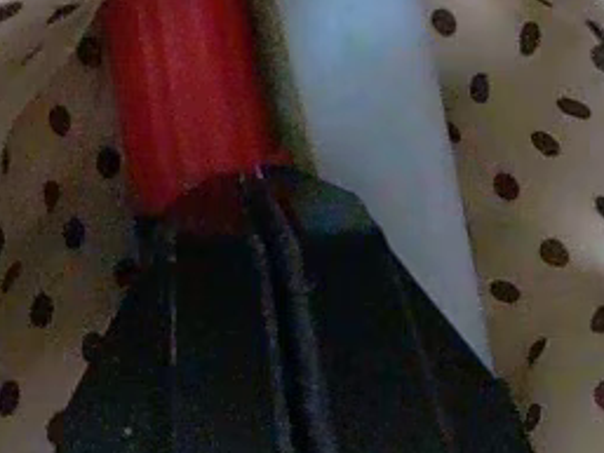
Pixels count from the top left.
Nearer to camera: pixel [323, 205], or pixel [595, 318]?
Pixel [323, 205]
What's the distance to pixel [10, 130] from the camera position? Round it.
Approx. 4 inches
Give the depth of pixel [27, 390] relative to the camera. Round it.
Approx. 4 inches
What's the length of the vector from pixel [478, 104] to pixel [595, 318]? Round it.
Approx. 1 inch
